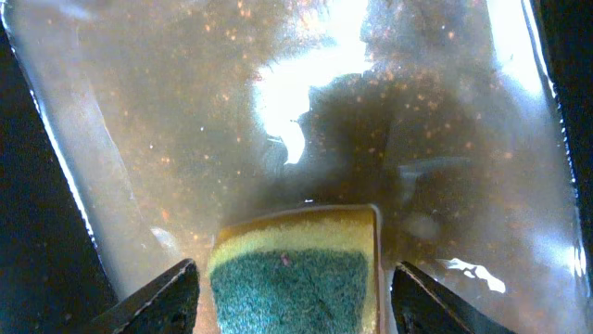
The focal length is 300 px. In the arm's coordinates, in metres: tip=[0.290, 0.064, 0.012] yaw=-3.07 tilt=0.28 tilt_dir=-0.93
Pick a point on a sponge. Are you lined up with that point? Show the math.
Sponge: pixel (293, 268)
Where the gripper would land: (293, 276)
Offset right in the picture ≈ -0.001 m
Offset up in the picture ≈ 0.002 m
Picture right, in the arm's axes = (cos(yaw), sin(yaw)) = (cos(-3.07), sin(-3.07)) = (-0.997, -0.072)
Picture up, in the arm's axes = (-sin(yaw), cos(yaw)) = (0.072, -0.997)
Move = offset right * picture right + offset up * picture up = -0.001 * (-0.997, -0.072) + 0.002 * (0.072, -0.997) = (0.001, -0.002) m
New position = tip + move = (0.290, 0.064) + (0.001, -0.002) = (0.291, 0.062) m
Distance to move = sqrt(0.001^2 + (-0.002)^2) = 0.002 m
Lined up (within 0.02 m)? 0.002 < 0.02, so yes
